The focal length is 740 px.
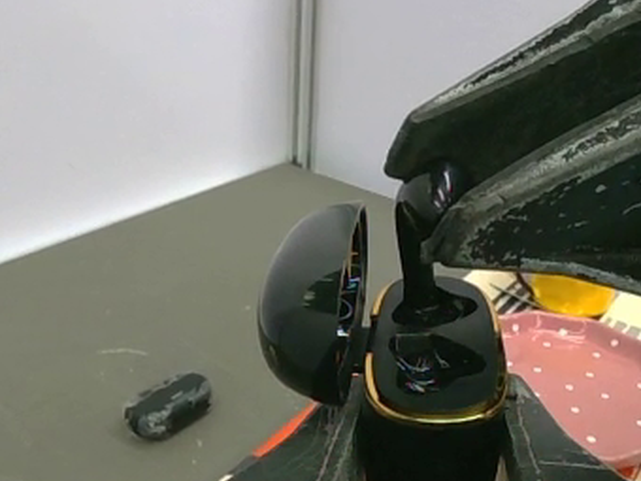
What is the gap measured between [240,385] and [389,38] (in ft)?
1.786

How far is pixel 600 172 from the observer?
0.118 m

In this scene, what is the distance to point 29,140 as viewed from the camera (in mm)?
773

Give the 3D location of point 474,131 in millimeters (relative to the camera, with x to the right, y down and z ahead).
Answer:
(27, -19, 129)

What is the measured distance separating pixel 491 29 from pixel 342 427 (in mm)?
818

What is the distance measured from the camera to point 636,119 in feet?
0.379

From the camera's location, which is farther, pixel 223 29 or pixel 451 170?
pixel 223 29

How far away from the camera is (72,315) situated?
670 mm

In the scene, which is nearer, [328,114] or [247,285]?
[247,285]

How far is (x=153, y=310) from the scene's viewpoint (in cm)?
68.1

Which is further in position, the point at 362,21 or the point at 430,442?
the point at 362,21

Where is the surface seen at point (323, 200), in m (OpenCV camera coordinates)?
(0.006, -0.048, 0.930)

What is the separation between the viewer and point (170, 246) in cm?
79.7

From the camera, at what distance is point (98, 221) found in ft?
2.830

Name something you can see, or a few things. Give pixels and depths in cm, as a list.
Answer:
- lid [313, 304]: 10.6 cm
- open black charging case [430, 421]: 10.6 cm

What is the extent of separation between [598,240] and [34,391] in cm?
52.3

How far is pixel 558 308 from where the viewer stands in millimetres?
688

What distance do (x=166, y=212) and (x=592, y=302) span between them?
0.484 metres
